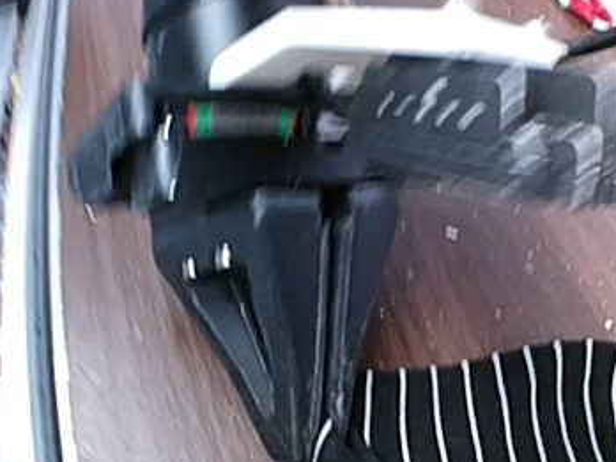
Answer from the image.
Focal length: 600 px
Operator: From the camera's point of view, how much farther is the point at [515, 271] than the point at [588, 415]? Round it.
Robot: 4 centimeters
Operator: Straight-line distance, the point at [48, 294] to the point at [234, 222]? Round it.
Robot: 11 centimeters
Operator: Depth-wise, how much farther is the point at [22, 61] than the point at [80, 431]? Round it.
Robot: 13 centimeters
